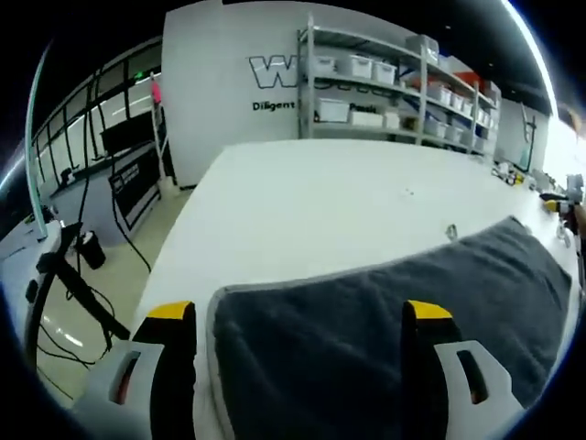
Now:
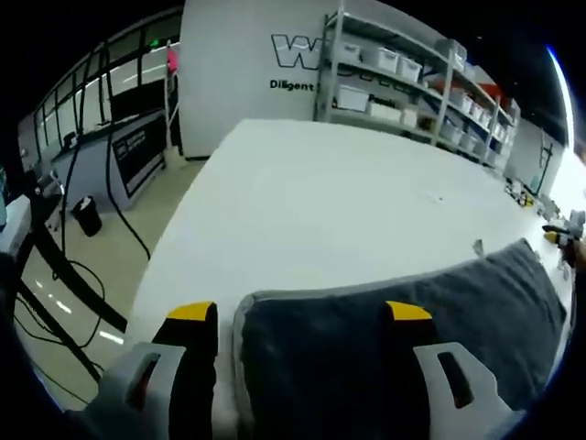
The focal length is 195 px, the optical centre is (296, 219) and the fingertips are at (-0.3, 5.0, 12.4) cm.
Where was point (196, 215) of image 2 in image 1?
[186, 235]
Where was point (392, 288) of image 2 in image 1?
[351, 276]
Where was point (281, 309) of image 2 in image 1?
[252, 299]
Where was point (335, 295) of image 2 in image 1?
[299, 285]
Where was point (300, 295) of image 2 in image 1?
[268, 286]
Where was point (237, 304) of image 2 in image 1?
[210, 298]
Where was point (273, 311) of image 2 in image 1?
[244, 301]
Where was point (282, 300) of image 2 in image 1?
[252, 291]
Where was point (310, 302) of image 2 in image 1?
[275, 292]
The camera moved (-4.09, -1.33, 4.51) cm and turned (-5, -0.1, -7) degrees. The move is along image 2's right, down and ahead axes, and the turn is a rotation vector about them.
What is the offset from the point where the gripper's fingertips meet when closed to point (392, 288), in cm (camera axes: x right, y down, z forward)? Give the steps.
In image 1: (351, 276)
Lens distortion: too large to triangulate
Depth ≈ 15.7 cm
Right of the camera ≈ 8.9 cm
Down from the camera ≈ 6.4 cm
Offset = (right, down, depth) − fingertips = (8.9, 6.4, 15.7) − (-0.3, 5.0, 12.4) = (9.2, 1.4, 3.3) cm
Between the fingers? no
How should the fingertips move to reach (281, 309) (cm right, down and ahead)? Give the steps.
In image 1: (252, 299)
Lens distortion: too large to triangulate
Depth ≈ 13.6 cm
Right of the camera ≈ -1.1 cm
Down from the camera ≈ 6.8 cm
Offset = (right, down, depth) − fingertips = (-1.1, 6.8, 13.6) − (-0.3, 5.0, 12.4) = (-0.8, 1.8, 1.2) cm
Between the fingers? maybe
